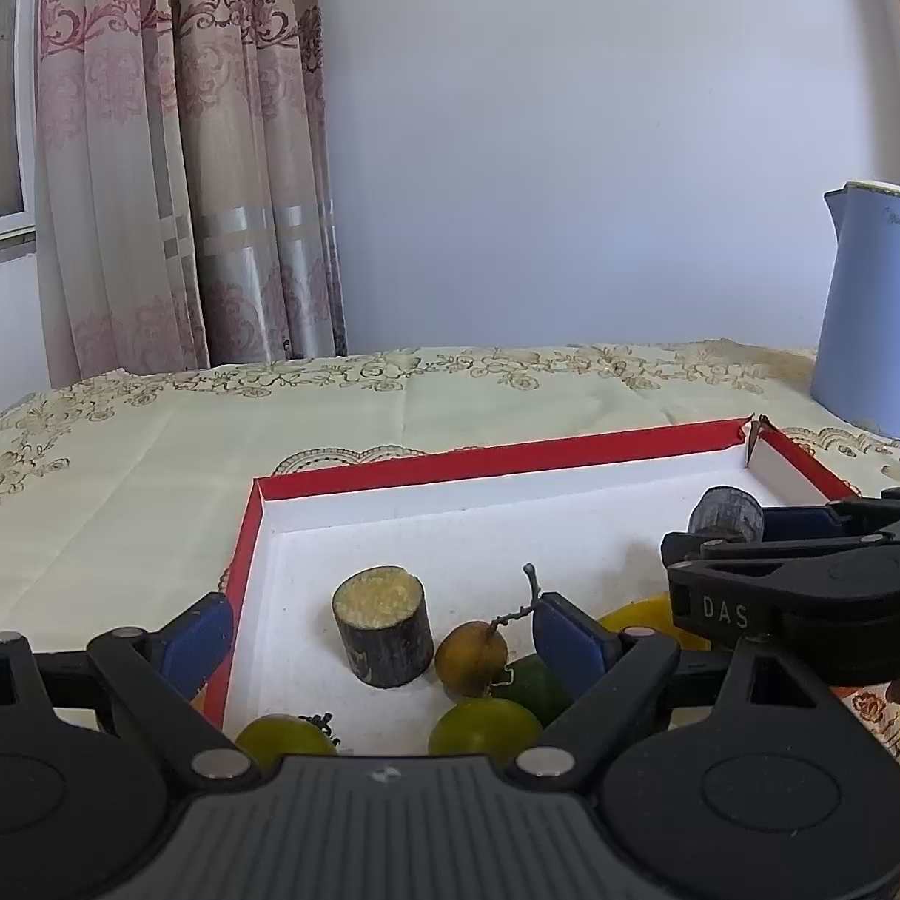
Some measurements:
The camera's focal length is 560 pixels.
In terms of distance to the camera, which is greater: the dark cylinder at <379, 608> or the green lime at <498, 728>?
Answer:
the dark cylinder
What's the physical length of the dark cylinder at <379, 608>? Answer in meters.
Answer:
0.046m
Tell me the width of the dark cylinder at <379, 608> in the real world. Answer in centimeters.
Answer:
3.2cm
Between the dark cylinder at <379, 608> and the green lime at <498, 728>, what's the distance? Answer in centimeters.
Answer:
6.3cm
